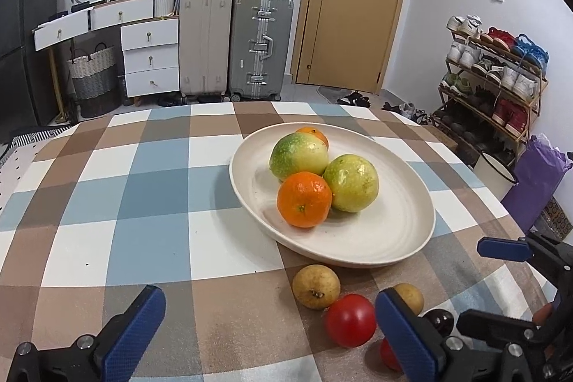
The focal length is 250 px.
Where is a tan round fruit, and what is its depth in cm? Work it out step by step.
Location: (316, 287)
Endpoints: (299, 269), (331, 304)
Span in pixels = √((331 − 299)² + (304 − 269)²) = 47 px
Actual span ≈ 3.3 cm
Distance from the camera = focal length × actual span ÷ span in pixels = 250 × 3.3 ÷ 47 = 17.6 cm
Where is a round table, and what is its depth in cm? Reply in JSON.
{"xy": [84, 212], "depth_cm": 21.5}
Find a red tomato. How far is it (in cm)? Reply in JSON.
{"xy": [351, 320], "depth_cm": 14.7}
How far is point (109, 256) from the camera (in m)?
0.187
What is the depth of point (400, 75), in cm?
204.1
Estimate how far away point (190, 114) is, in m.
0.384
